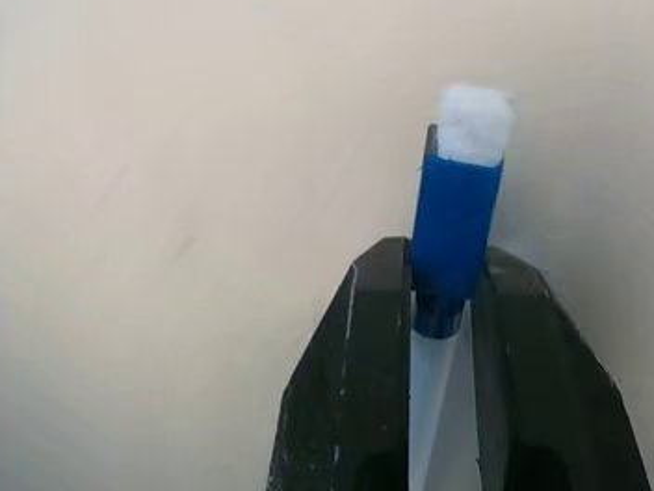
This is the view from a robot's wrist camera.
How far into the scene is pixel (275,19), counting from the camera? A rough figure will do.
15 cm.
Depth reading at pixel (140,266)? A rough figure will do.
17 cm.
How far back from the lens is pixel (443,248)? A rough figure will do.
12 cm.
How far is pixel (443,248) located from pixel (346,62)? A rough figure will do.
6 cm.
